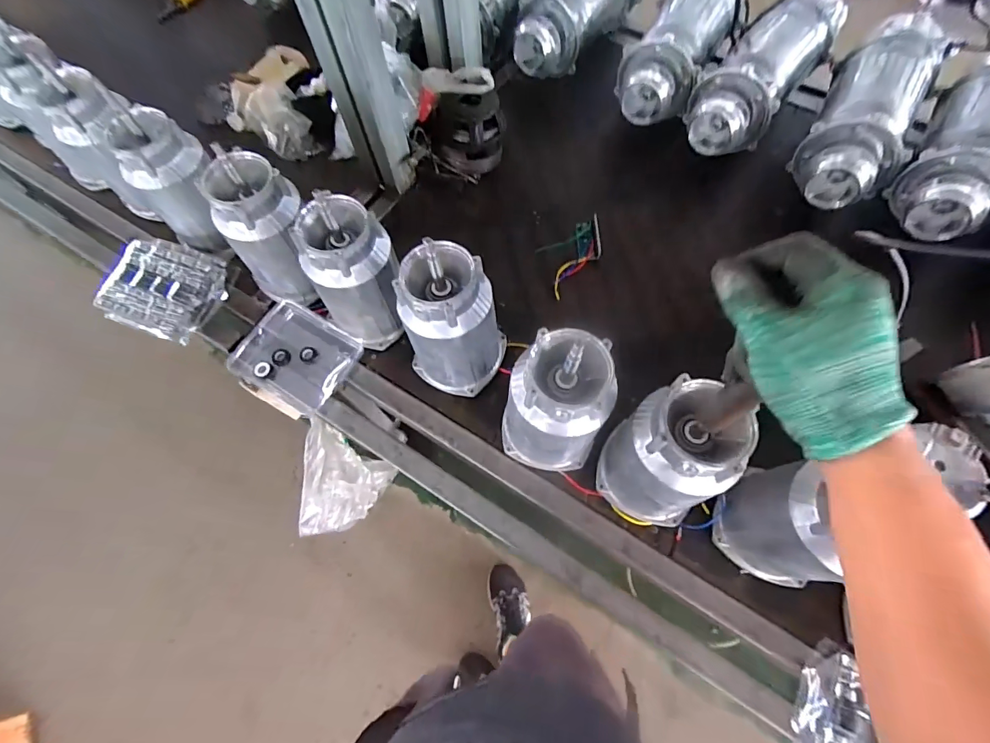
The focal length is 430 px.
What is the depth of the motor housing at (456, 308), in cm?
58.7
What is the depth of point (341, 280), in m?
0.567
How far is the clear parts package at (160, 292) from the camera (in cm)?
73.1
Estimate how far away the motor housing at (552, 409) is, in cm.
53.0
